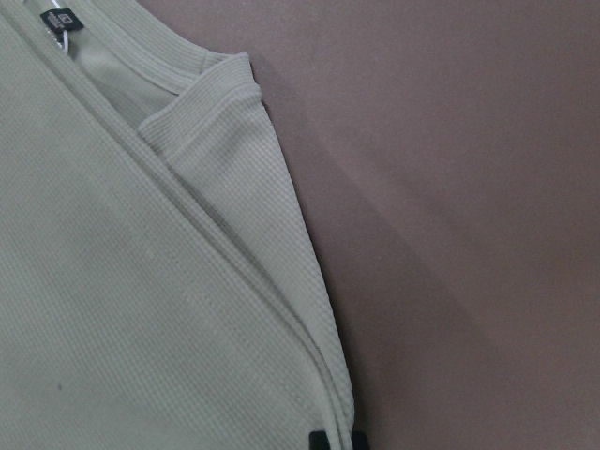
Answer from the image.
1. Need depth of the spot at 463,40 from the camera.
0.189 m
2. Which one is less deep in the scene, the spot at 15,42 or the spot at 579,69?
the spot at 579,69
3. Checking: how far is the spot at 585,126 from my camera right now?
0.179 m
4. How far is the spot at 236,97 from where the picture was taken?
0.198 m
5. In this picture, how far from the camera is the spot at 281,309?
0.177 m
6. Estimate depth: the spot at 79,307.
0.196 m
